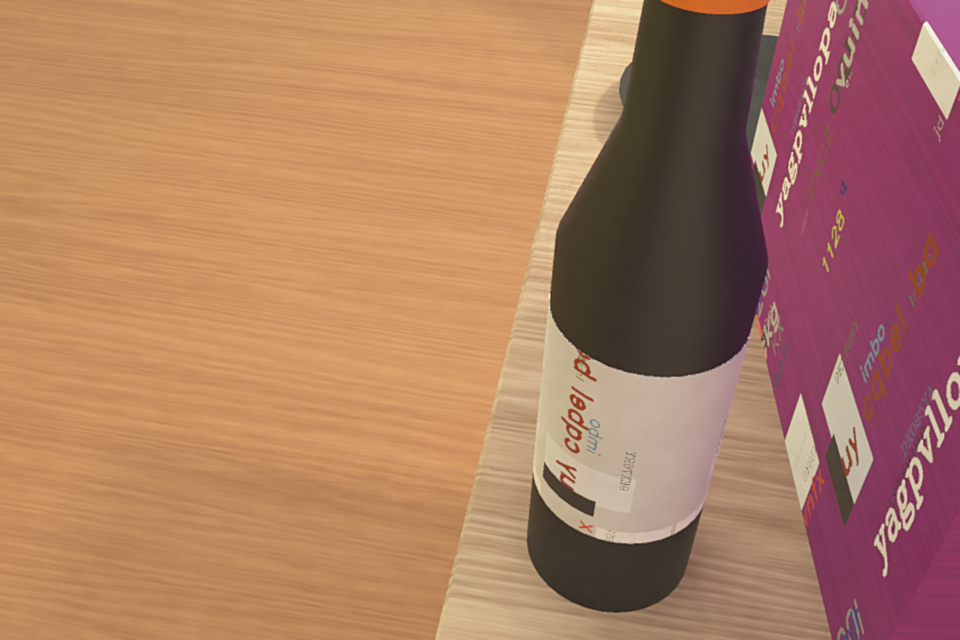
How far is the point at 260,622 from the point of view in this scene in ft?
3.77

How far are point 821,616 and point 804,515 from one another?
0.139ft

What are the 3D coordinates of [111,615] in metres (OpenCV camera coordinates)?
(-0.411, 0.330, 1.150)

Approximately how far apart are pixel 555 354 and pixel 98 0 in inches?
91.94

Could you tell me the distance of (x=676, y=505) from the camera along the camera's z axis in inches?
12.83

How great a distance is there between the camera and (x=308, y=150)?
188.7 cm

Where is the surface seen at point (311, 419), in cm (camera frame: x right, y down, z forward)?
(-22.6, 13.4, 138.3)

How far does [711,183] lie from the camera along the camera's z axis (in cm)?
25.7

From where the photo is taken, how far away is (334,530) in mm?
1246

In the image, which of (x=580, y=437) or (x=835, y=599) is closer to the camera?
(x=580, y=437)

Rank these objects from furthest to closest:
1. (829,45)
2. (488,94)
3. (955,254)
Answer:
(488,94), (829,45), (955,254)

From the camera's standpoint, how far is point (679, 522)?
1.097 ft

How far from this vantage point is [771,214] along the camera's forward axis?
1.517 ft

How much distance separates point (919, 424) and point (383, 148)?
5.488ft

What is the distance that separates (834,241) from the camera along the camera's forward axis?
0.37 meters

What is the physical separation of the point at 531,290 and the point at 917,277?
0.721 feet

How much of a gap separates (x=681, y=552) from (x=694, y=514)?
0.75 inches

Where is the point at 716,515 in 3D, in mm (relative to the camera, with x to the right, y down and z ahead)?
(90, 75, 394)

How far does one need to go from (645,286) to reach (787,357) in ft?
0.59

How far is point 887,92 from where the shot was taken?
0.33 metres

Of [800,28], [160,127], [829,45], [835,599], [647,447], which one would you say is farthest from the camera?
[160,127]

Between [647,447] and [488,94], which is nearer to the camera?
[647,447]

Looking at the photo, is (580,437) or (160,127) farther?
(160,127)
